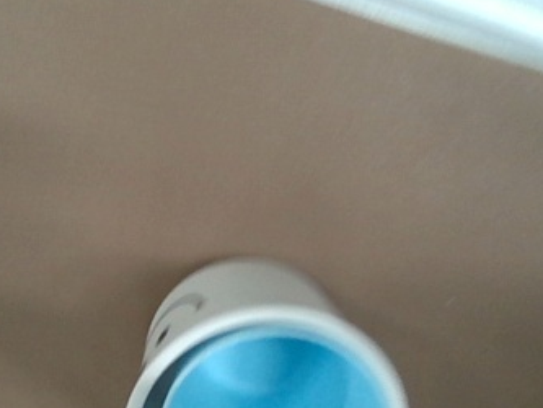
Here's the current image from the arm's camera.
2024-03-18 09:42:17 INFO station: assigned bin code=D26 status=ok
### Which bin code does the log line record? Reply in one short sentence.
The recorded bin code is D26.

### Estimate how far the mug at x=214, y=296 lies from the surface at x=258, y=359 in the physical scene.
0.056m

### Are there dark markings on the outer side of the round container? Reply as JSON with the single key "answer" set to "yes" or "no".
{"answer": "yes"}

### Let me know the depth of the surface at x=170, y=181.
0.263m

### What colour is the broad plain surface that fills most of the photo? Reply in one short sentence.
The surface is brown.

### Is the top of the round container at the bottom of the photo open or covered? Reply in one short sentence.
The top of the container is open.

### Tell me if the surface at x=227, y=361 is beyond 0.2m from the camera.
yes

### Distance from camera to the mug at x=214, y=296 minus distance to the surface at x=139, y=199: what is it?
-0.043m

